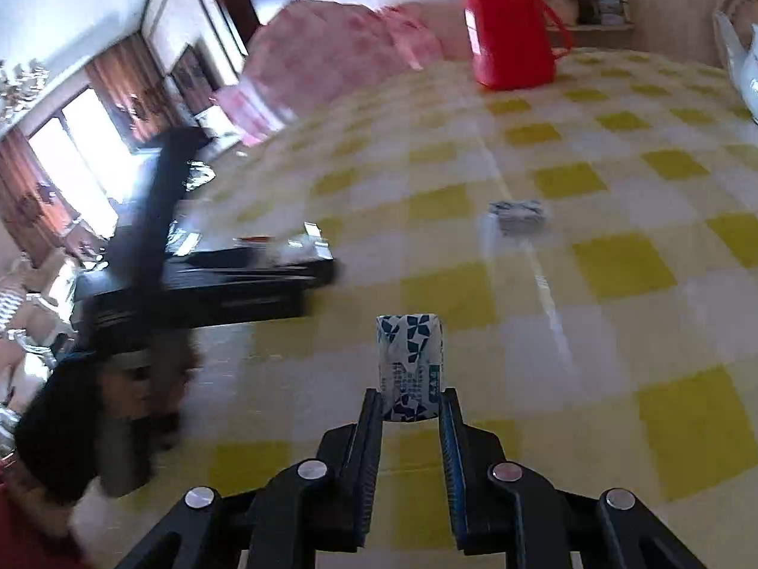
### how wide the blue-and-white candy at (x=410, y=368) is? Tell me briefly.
The physical width of the blue-and-white candy at (x=410, y=368) comes out to 2.3 cm.

